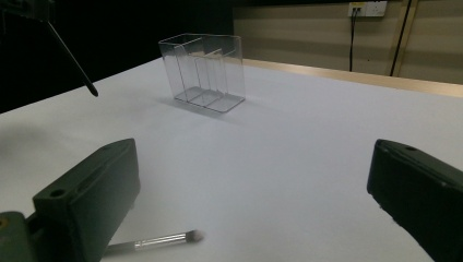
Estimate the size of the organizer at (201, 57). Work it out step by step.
Real size ≈ 12.4 cm
Opposite edges: (199, 34), (205, 107)
Size in the image = √((205 - 199)² + (107 - 34)²) = 73 px
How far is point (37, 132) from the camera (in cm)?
38.5
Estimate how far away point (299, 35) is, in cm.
148.2
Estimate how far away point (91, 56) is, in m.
0.842
